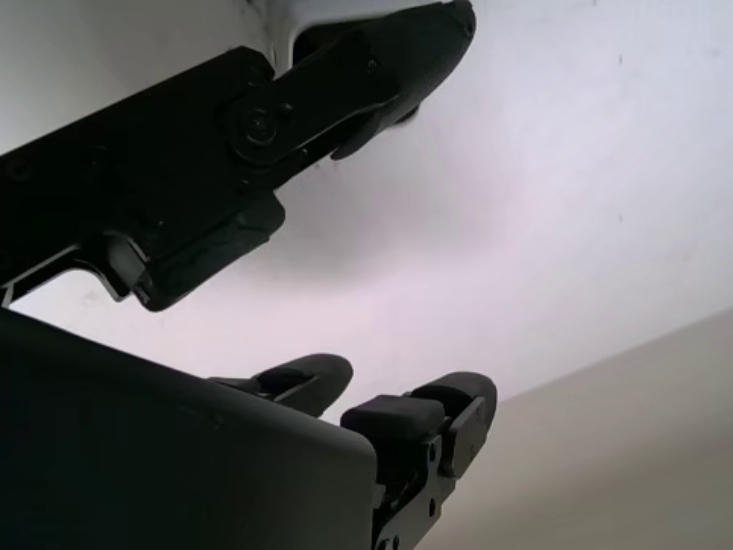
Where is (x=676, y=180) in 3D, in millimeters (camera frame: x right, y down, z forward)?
(156, -48, 310)

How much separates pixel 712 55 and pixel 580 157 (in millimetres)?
60

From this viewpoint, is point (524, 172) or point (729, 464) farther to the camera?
point (729, 464)

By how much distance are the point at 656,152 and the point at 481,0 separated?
0.145m

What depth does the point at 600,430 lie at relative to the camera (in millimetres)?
610

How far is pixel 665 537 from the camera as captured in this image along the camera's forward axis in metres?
0.579

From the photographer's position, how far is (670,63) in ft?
0.774

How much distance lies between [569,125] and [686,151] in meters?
0.081

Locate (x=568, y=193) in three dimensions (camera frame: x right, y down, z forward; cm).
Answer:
(9.5, -3.8, 28.9)

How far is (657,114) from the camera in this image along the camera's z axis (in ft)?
0.859

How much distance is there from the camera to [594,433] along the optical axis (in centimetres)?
61.0

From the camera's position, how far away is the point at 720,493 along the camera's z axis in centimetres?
58.2

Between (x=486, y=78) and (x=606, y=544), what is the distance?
1.787ft

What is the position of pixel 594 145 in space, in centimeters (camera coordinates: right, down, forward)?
(9.9, -5.6, 26.6)

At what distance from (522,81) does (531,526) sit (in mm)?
531

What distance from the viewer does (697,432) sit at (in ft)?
2.028

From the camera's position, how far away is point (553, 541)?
60.8cm

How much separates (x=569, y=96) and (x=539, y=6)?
49mm

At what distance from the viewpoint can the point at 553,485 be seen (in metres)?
0.626
